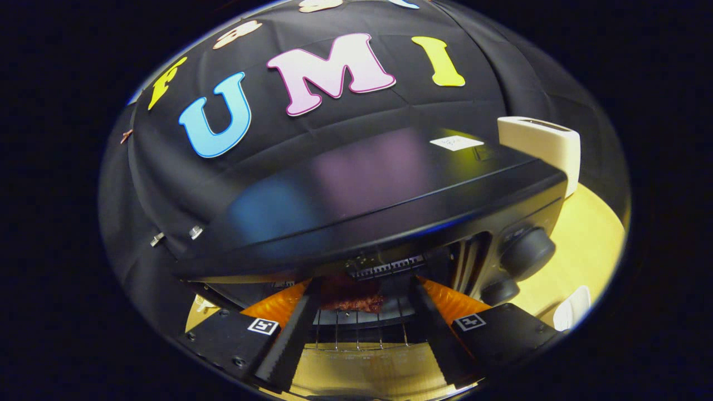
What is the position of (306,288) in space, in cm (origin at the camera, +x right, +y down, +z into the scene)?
(-4.3, 7.1, 12.4)

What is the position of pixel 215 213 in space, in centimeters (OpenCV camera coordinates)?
(-56.9, 2.6, 53.8)

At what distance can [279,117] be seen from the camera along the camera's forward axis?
43.6 cm

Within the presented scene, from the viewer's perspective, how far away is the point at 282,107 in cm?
42.2

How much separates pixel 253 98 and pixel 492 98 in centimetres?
88.6

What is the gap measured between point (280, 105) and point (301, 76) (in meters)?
0.121

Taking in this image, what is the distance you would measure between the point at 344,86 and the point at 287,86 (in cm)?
17.1

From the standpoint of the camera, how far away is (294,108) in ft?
1.410

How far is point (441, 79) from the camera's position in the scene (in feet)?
1.388

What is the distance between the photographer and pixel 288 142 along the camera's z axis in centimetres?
48.3

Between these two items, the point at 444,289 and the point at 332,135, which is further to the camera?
the point at 332,135

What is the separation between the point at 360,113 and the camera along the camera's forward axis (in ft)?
1.530

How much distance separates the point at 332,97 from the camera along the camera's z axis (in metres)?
0.431

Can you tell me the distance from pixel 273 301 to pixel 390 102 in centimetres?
58.2

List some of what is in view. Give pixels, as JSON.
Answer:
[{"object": "black toaster oven", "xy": [357, 206]}, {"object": "yellow wooden table", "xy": [584, 245]}, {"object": "cream-white toaster", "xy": [543, 145]}, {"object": "wire rack", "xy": [353, 327]}]

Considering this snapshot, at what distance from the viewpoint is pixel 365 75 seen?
1.312 ft

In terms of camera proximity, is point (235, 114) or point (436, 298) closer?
point (436, 298)
